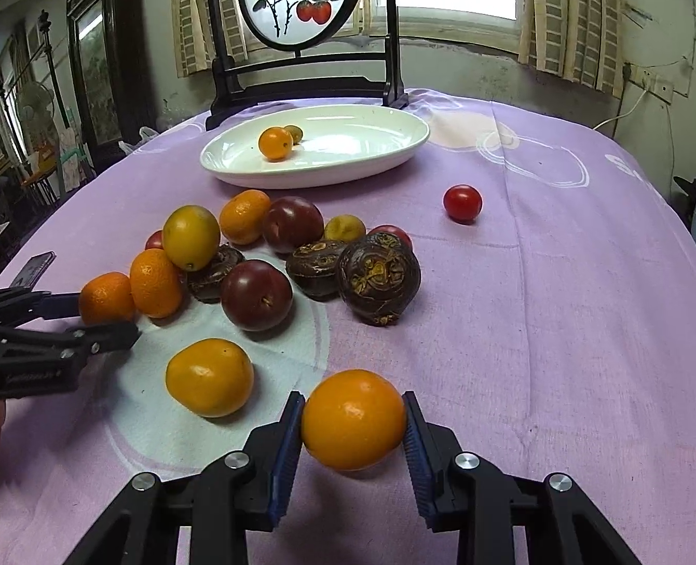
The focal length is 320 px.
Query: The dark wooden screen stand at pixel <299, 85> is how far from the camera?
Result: 19.9 in
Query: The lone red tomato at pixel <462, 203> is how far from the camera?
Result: 9.0 in
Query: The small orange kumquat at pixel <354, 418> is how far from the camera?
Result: 3.6 in
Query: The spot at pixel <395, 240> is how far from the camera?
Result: 6.4 in
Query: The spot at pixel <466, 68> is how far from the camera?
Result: 33.3 in
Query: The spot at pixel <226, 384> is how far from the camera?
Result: 4.8 in
